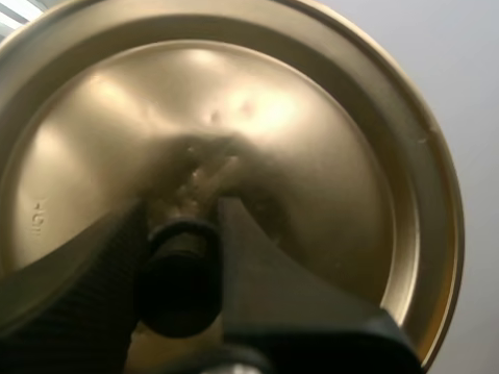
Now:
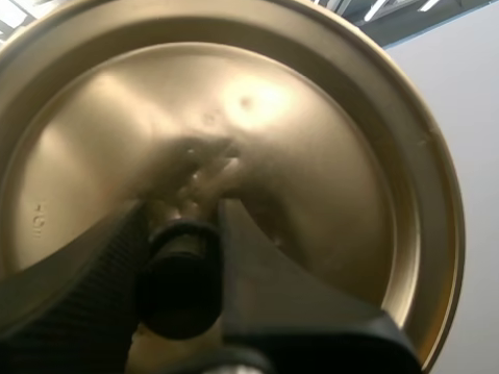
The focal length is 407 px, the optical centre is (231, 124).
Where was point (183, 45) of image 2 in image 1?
moved
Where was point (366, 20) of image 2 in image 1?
out of view
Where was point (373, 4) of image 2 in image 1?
out of view
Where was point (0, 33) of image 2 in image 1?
out of view
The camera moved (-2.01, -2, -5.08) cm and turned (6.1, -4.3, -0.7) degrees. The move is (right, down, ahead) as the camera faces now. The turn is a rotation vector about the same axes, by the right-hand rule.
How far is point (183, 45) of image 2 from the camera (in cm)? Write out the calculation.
In image 1: it moved, so can't triangulate
Depth ~ 14.6 cm
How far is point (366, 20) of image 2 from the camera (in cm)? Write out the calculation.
In image 1: out of view, so can't triangulate
Depth ~ 492.1 cm
